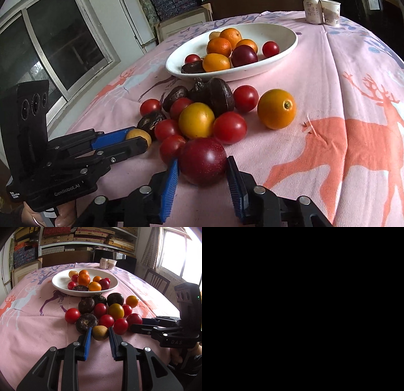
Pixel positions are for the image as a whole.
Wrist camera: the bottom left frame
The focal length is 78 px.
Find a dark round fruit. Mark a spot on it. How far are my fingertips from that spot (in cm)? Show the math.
Where the fingertips would meet: pixel (99, 330), depth ~ 13.1 cm
Dark round fruit: pixel (86, 323), depth ~ 13.8 cm
Forward = object depth - fingertip depth = 13.8 - 13.1 = 0.7 cm
Right of the fingertips ~ -2.4 cm
Down from the fingertips ~ -1.2 cm
Total distance = sqrt(forward**2 + right**2 + down**2) = sqrt(0.7**2 + (-2.4)**2 + (-1.2)**2) = 2.8 cm
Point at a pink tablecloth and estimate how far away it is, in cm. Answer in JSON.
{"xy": [38, 330], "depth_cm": 12.2}
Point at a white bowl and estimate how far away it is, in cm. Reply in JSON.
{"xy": [59, 282], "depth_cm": 26.0}
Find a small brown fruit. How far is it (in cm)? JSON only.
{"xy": [100, 332], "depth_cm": 11.1}
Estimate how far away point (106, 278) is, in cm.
29.2
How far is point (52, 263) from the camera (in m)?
0.914
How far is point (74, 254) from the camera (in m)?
0.971
